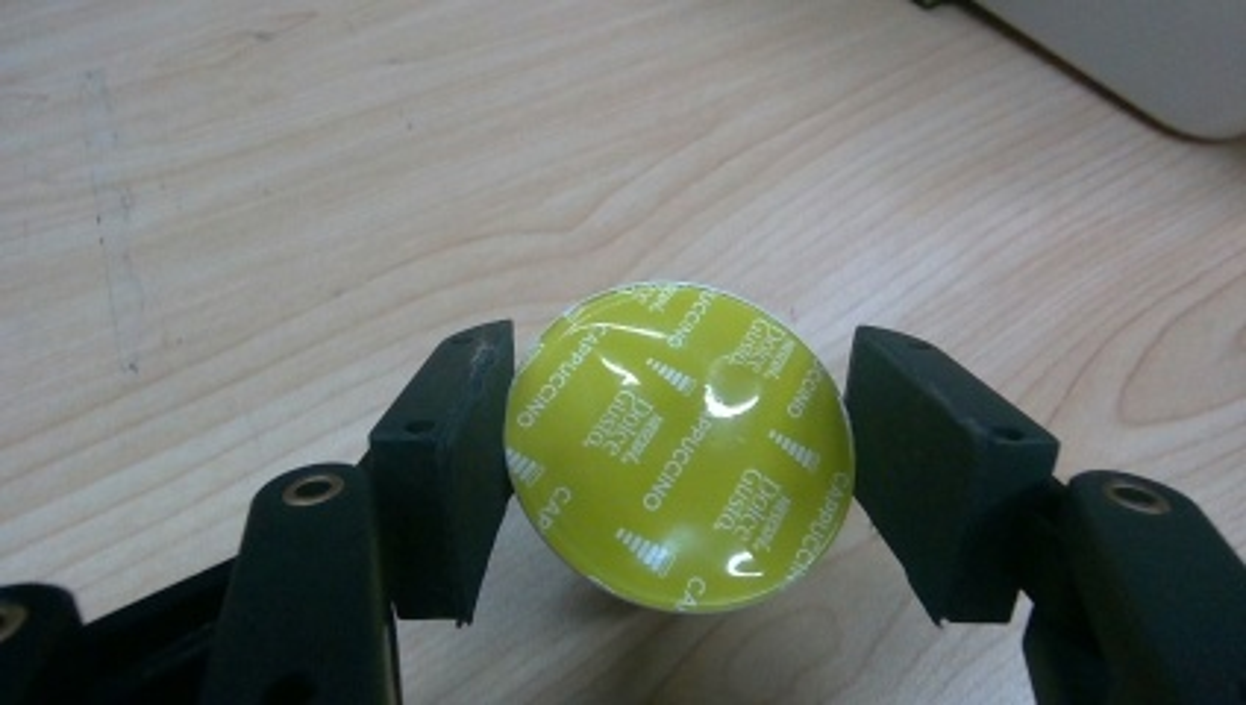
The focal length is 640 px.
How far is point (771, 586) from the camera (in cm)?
7.6
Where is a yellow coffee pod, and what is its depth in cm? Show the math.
Location: (680, 439)
Edge pixels: (555, 323), (804, 572)
Span in the image = √((804 − 555)² + (572 − 323)²) = 352 px
Actual span ≈ 4.6 cm
Distance = focal length × actual span / span in the image = 640 × 4.6 / 352 = 8.4 cm
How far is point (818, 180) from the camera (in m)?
0.187
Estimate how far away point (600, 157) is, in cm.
19.7
